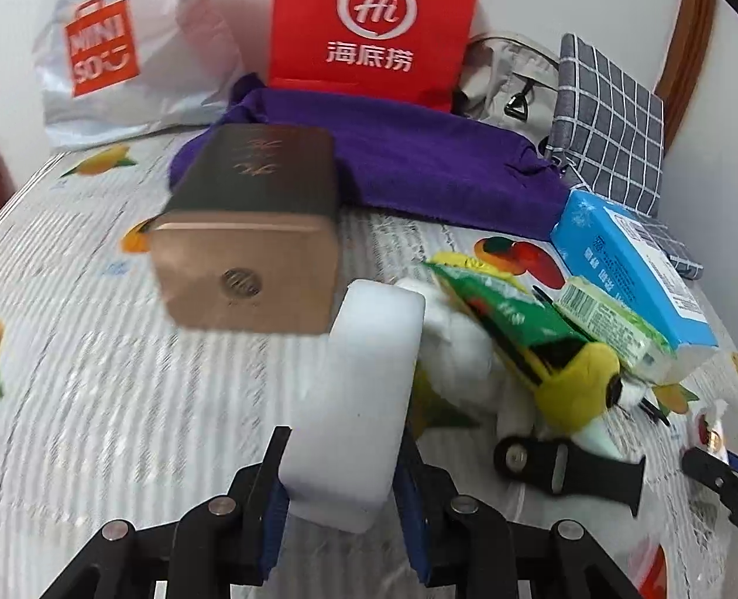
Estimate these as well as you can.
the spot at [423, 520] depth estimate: 67mm.
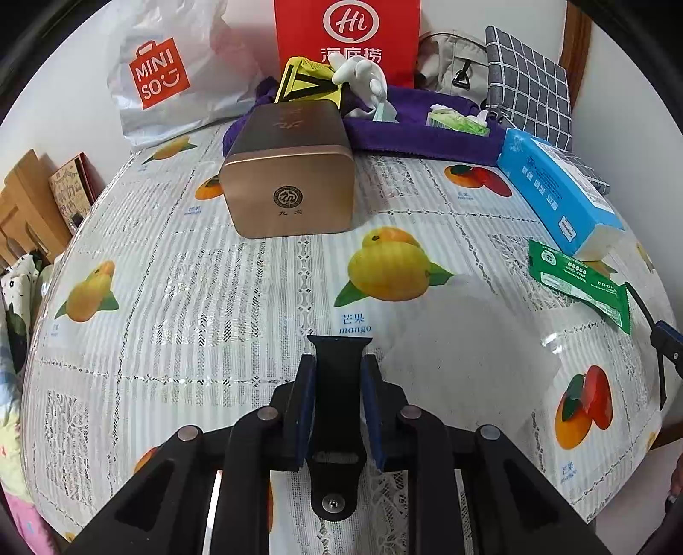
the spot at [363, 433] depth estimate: 108mm.
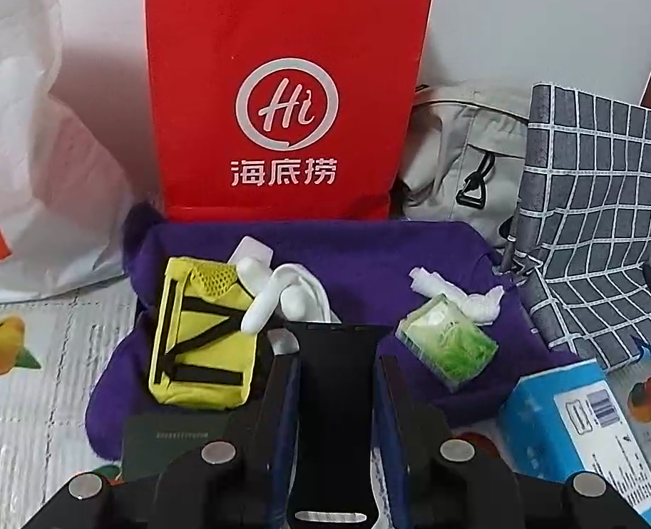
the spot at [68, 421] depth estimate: 279mm.
